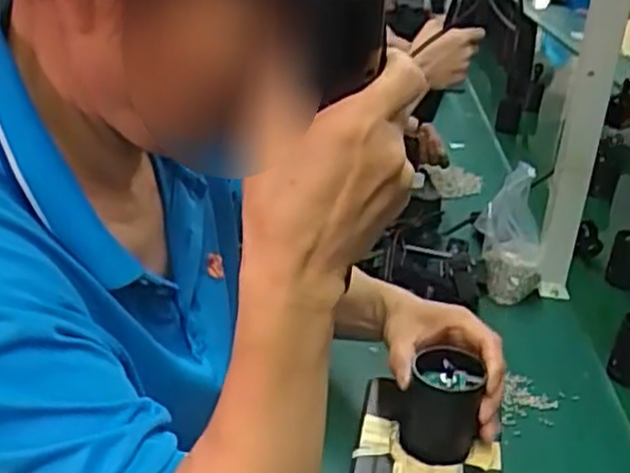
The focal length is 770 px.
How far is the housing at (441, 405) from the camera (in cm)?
56.9
